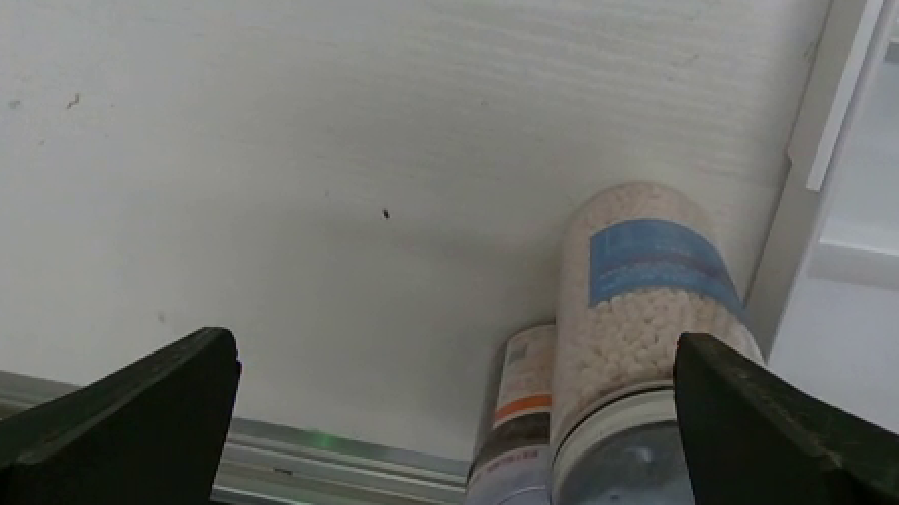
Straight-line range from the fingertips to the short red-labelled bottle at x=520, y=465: 11 centimeters.
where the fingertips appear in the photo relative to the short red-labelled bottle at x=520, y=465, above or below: Above.
